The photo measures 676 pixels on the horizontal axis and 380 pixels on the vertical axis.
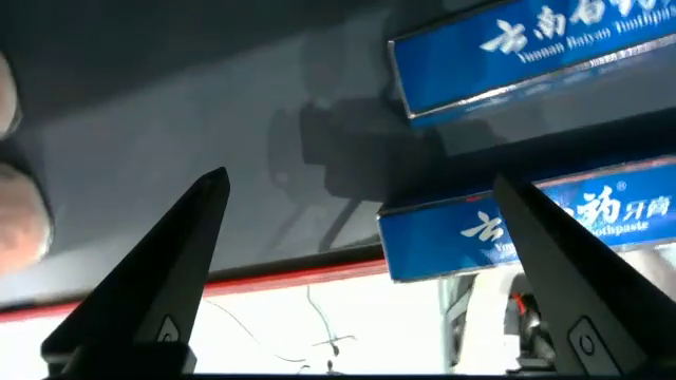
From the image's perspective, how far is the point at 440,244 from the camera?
15.6 centimetres

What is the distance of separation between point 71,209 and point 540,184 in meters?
0.31

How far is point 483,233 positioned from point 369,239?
0.08 m

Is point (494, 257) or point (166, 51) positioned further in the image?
point (166, 51)

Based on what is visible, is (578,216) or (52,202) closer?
(578,216)

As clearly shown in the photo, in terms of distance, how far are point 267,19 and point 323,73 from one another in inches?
1.79

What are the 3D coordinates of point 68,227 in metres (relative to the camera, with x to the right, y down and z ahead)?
(-0.206, 0.025, 0.266)

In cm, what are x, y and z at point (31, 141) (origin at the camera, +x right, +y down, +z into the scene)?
(-23.1, -4.0, 26.3)

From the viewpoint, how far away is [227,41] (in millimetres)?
215

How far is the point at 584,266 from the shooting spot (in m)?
0.08

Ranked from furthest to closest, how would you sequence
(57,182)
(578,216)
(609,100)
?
(57,182), (609,100), (578,216)

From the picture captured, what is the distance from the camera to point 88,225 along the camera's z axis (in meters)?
0.26

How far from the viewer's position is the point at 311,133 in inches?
8.39

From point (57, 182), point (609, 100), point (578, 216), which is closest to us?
point (578, 216)

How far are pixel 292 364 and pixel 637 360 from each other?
135.3 centimetres

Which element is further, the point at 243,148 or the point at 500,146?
the point at 243,148

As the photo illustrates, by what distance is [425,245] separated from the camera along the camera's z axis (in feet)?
0.52

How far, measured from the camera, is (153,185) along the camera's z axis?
244mm

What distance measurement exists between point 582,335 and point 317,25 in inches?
7.49

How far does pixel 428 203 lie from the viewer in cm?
15.8

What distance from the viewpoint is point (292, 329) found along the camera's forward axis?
122.6 cm

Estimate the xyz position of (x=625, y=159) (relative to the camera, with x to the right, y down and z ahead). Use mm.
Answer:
(119, -14, 141)

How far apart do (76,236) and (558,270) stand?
1.020ft
